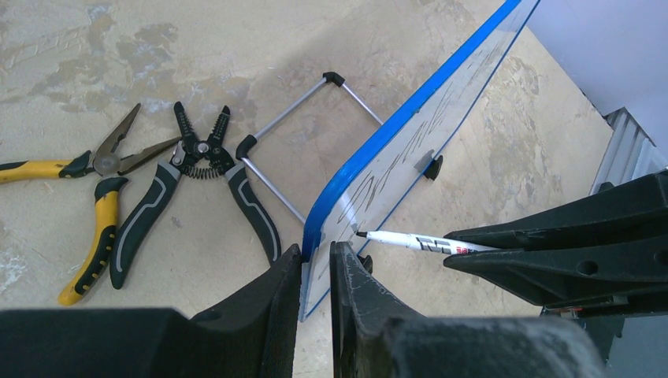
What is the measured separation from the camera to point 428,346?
32 mm

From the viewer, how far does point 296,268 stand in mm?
107

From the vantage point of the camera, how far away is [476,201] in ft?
1.390

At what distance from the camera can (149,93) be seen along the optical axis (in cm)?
30.1

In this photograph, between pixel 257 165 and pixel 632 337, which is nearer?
pixel 257 165

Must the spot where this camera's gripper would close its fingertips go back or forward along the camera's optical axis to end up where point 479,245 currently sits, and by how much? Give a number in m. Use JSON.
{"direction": "forward", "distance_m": 0.073}

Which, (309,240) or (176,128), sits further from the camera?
(176,128)

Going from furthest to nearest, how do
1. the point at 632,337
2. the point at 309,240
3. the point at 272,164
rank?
the point at 632,337 > the point at 272,164 > the point at 309,240

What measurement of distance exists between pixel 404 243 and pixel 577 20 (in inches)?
24.38

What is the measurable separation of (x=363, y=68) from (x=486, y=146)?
0.198 meters

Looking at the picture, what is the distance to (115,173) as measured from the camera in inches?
10.63

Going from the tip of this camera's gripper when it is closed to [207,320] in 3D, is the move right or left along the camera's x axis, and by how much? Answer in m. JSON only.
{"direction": "left", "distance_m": 0.018}

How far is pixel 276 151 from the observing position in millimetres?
334

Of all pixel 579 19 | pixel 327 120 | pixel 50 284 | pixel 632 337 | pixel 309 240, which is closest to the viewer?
pixel 309 240

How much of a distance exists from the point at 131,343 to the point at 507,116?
550 mm

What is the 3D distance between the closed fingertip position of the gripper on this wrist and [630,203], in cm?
16.8

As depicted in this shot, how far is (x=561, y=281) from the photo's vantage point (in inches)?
8.01

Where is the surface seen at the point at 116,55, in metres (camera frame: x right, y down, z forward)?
(-0.199, -0.122, 0.299)

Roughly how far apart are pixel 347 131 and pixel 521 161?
27.2 centimetres

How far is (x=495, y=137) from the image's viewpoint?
471 mm

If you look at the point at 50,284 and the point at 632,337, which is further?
the point at 632,337

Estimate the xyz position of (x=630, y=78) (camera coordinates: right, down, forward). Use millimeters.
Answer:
(515, -201, 592)

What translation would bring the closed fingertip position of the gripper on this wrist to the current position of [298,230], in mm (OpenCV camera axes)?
(-31, 12, 171)

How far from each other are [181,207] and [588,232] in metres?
0.293

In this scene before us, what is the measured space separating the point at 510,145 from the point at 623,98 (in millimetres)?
332

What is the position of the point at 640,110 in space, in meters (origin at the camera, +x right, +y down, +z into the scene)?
(0.555, -0.150, 0.617)

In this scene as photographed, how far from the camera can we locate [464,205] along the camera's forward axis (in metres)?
0.414
